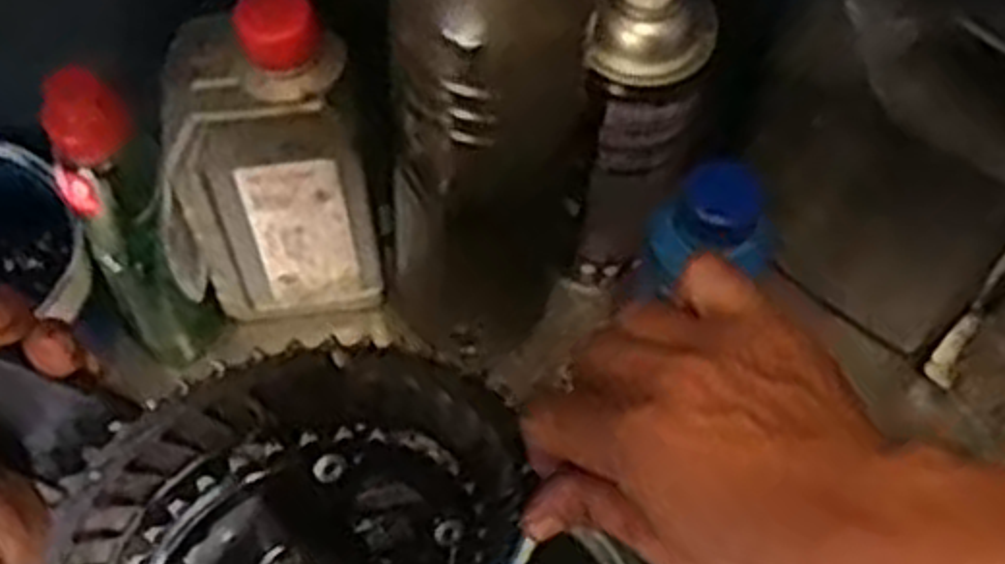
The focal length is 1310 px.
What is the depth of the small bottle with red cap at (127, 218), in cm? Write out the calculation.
Edges: (56, 68), (198, 361)
Actual size ≈ 14.1 cm
Size in the image = sqrt((198 - 56)^2 + (361 - 68)^2) = 326 px
Depth = focal length * actual size / size in the image = 1310 * 14.1 / 326 = 56.7 cm
